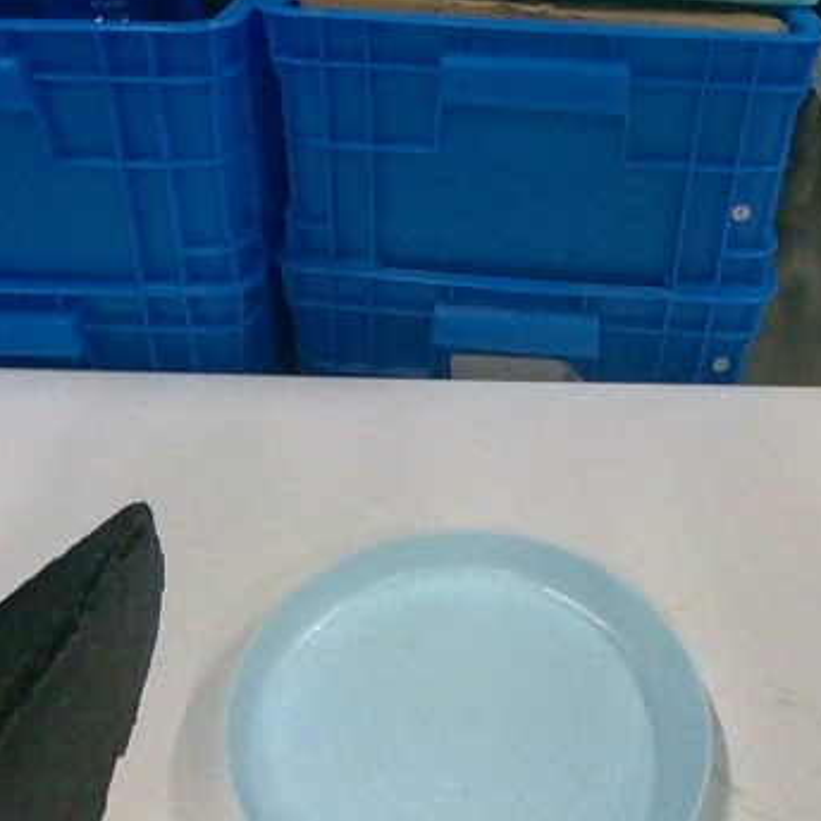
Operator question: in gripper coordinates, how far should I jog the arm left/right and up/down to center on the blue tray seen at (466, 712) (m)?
Left 0.013 m / down 0.256 m.

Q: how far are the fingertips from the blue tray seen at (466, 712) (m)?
Roughly 0.312 m.

